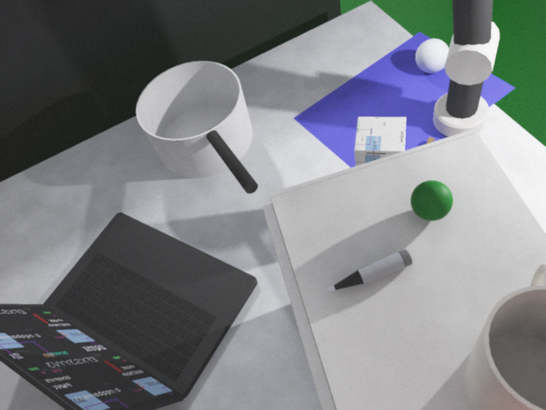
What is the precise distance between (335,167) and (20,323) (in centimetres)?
57.4

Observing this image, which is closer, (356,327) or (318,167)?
(356,327)

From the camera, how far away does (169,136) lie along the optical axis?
104.2cm

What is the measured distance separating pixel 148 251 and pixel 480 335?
639 mm

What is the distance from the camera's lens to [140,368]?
76.7 centimetres

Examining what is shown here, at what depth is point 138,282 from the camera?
2.797 feet

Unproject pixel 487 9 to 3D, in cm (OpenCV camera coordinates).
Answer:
(30.7, -27.9, 72.4)

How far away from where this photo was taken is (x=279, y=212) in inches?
21.34

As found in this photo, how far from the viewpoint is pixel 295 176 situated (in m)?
0.934

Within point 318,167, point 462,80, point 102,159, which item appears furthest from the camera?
point 102,159

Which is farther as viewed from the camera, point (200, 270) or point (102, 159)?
point (102, 159)

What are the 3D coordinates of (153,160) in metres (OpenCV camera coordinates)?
(-0.241, -0.088, 1.017)

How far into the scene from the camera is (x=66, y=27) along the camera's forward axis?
106.3 cm

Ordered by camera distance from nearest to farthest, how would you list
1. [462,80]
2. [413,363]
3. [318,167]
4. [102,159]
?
[413,363] < [462,80] < [318,167] < [102,159]

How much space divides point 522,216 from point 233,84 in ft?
2.091

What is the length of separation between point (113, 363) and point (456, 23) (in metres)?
0.714

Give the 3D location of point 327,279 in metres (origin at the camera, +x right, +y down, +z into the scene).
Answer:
(0.053, 0.072, 0.490)

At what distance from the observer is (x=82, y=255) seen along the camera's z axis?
905mm

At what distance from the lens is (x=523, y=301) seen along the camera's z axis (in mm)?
368

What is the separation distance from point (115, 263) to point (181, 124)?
0.332m

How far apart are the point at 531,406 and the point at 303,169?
0.663m

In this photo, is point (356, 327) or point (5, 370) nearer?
point (356, 327)

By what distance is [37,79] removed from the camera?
1.114 meters
